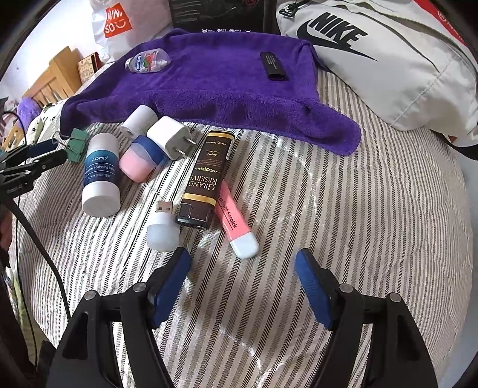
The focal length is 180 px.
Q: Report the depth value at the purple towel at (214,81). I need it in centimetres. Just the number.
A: 18.9
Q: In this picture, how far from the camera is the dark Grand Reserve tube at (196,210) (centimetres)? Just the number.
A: 10.9
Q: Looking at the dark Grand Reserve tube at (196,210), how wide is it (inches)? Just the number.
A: 0.9
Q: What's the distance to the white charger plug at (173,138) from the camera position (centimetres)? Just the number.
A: 13.2
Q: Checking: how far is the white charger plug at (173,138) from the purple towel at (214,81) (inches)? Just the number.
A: 4.5
